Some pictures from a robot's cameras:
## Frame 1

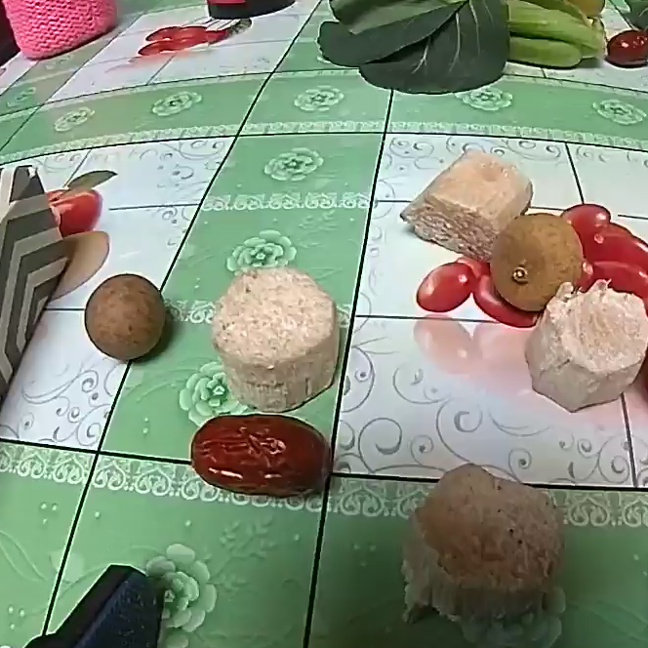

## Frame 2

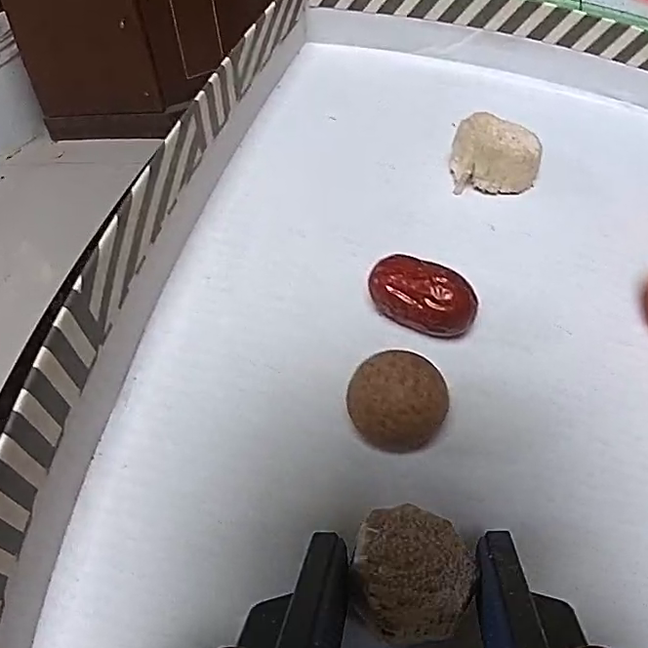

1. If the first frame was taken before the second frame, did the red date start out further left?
yes
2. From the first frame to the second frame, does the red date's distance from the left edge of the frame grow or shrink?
grow
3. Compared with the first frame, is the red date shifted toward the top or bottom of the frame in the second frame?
top
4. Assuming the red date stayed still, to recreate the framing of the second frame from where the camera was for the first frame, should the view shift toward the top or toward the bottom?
toward the bottom
